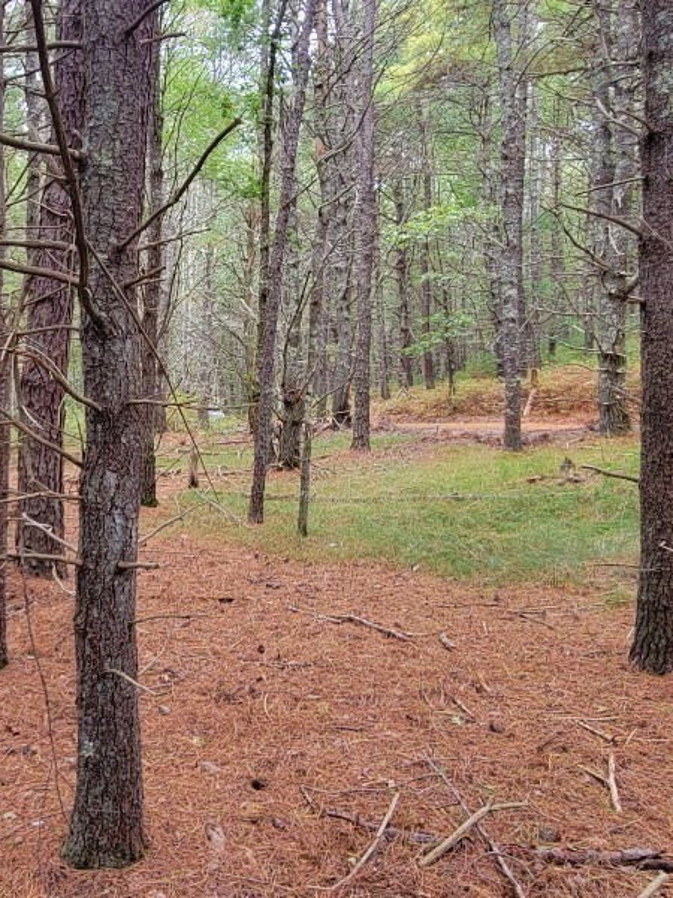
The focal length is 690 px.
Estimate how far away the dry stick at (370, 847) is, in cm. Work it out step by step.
Endpoints: (400, 796), (333, 891)
True span ≈ 43.6 cm
Span in pixels = √((400 − 333)² + (891 − 796)²) = 116 px
Depth = focal length × true span / span in pixels = 690 × 43.6 / 116 = 259.3 cm
